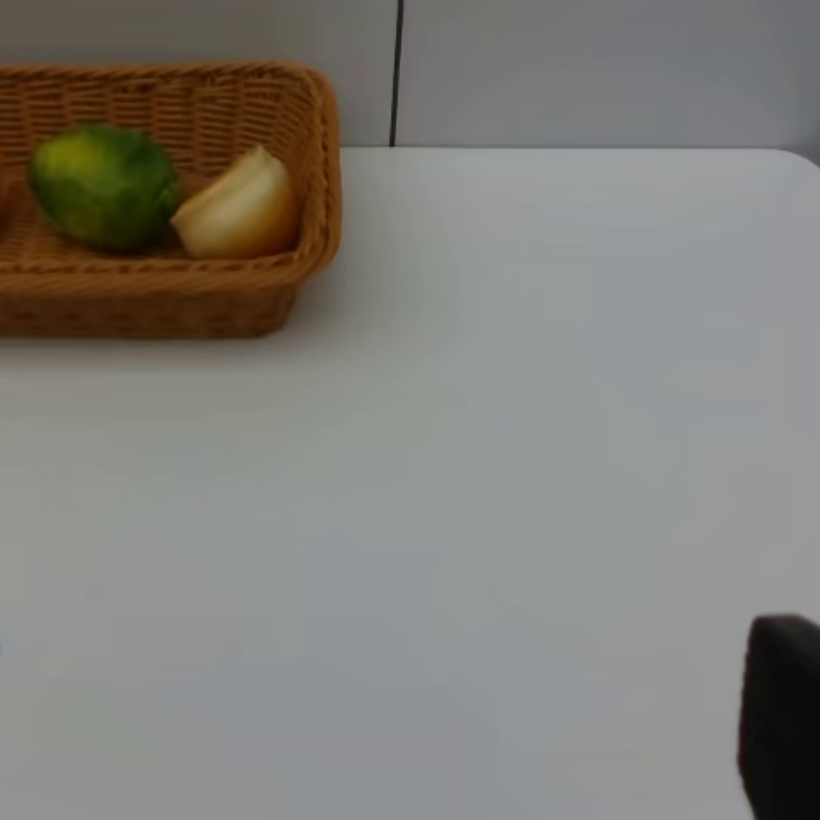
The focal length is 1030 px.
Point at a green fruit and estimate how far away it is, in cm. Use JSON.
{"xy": [105, 183], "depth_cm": 53.4}
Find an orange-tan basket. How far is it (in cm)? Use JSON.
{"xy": [24, 282], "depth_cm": 48.2}
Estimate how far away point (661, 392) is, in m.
0.522
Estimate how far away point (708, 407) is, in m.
0.514
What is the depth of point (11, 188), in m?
0.622
